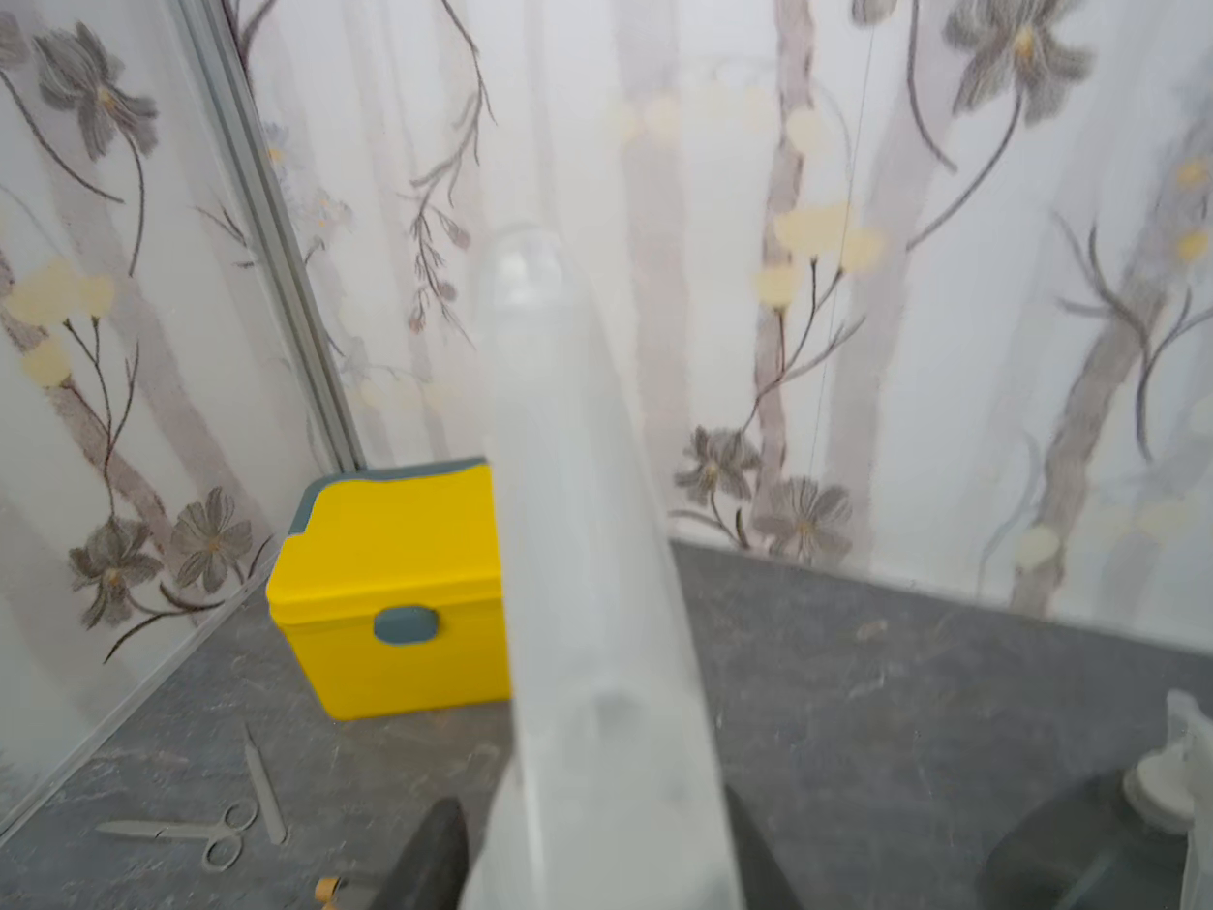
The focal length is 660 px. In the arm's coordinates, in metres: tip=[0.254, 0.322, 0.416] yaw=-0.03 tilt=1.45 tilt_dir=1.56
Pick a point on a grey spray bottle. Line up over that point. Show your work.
Grey spray bottle: pixel (1076, 867)
Going straight down, the gripper lands: below the image
Gap right in the image ≈ 0.244 m
Gap up in the image ≈ 0.144 m
Image right, in the arm's axes = (cos(yaw), sin(yaw)) = (cos(-0.03), sin(-0.03)) = (1.000, -0.030)
Image up, in the arm's axes = (-sin(yaw), cos(yaw)) = (0.030, 1.000)
Move = gap right * image right + gap up * image up = 0.244 * (1.000, -0.030) + 0.144 * (0.030, 1.000) = (0.248, 0.137) m
Goal = tip + move = (0.254, 0.322) + (0.248, 0.137) = (0.502, 0.459) m
Distance to move = sqrt(0.248^2 + 0.137^2) = 0.283 m
Lined up before the move (within 0.02 m)? 0.283 >= 0.02, so no
